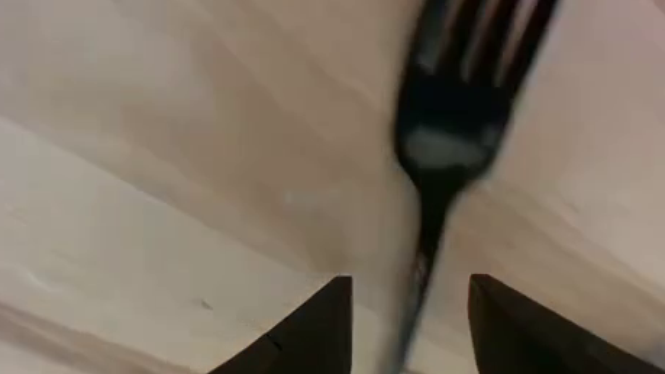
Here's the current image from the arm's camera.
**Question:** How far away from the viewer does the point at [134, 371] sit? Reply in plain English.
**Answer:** The z-distance from the camera to the point at [134, 371] is 0.121 m.

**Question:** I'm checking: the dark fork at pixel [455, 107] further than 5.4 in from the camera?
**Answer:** no

